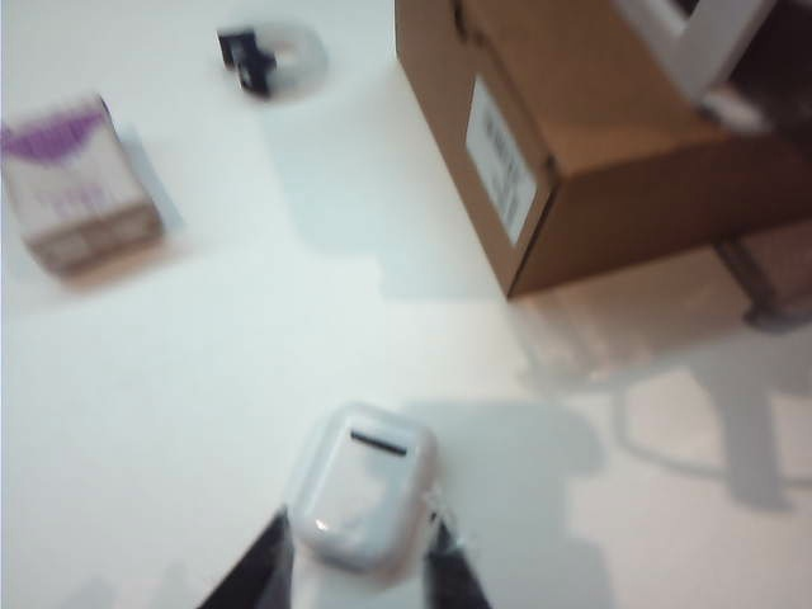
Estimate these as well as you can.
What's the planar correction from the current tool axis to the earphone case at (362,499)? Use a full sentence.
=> In gripper coordinates, pointing the fingers straight at the earphone case at (362,499) calls for a shift of 0.012m left and 0.085m down.
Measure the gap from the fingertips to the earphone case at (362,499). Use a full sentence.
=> The earphone case at (362,499) sits 0.122m from the gripper's fingertips.
